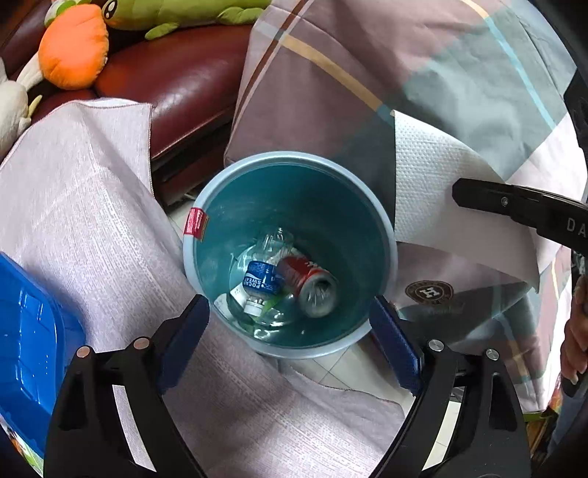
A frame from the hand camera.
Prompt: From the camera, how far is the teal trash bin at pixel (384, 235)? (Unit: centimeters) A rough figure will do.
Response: Maybe 25 cm.

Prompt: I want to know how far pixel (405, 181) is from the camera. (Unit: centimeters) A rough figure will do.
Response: About 13 cm.

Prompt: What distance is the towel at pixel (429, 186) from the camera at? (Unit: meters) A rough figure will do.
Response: I'd estimate 0.13 m.

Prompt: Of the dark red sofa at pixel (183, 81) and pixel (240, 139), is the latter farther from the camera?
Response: No.

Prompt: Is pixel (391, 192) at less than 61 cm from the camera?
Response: Yes.

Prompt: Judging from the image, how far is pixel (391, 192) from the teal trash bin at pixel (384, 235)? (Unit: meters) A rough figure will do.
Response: I'd say 0.06 m.

